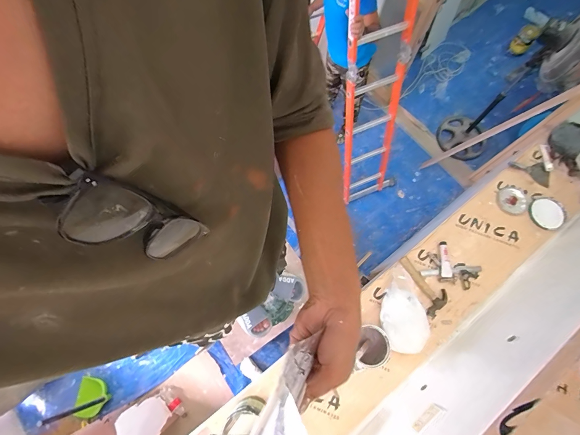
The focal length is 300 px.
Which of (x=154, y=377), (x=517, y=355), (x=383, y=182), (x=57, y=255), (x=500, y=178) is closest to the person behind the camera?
(x=57, y=255)

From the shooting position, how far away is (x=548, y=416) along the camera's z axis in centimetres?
36.6

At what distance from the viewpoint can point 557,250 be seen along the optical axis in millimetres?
1453

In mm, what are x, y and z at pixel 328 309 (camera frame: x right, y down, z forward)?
(38, 91, 297)

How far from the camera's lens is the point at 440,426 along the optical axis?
3.556 ft

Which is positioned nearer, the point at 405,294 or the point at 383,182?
the point at 405,294

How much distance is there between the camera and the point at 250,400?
1.262m

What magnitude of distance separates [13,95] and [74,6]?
45 millimetres

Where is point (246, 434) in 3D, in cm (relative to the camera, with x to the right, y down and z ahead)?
(-16.4, 82.3, 114.3)

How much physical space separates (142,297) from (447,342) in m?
1.504

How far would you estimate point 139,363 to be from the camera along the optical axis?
221.6cm

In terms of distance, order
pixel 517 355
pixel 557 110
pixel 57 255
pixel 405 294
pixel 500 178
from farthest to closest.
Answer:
1. pixel 557 110
2. pixel 500 178
3. pixel 405 294
4. pixel 517 355
5. pixel 57 255

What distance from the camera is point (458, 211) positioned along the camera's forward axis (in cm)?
164.1

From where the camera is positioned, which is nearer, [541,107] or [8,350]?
[8,350]

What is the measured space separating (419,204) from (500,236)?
105.8 centimetres

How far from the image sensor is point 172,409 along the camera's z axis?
2076 millimetres

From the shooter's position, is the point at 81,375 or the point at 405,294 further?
the point at 81,375

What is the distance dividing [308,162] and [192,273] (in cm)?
17.3

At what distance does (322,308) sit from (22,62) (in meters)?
0.273

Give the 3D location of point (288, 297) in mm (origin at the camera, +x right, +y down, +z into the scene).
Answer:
(-6, 366, 1379)

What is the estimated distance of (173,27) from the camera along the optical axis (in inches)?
6.03

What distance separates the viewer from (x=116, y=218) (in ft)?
0.604

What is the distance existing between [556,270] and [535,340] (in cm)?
43.6
